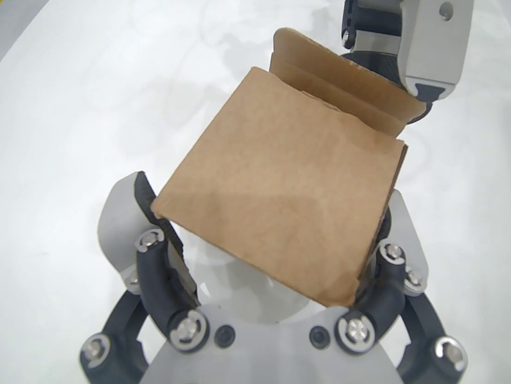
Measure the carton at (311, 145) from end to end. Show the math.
Real span ~ 8.9 cm
Edge pixels: (247, 262), (356, 65)
Span in pixels = sqrt((356 - 247)**2 + (262 - 65)**2) = 225 px
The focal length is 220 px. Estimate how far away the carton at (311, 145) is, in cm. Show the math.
Distance from the camera = focal length * real span / span in pixels = 220 * 8.9 / 225 = 8.7 cm
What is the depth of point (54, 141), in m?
0.17
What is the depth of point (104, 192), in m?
0.16
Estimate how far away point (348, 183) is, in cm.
9.3
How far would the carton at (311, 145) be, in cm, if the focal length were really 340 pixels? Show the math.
Distance from the camera = focal length * real span / span in pixels = 340 * 8.9 / 225 = 13.4 cm
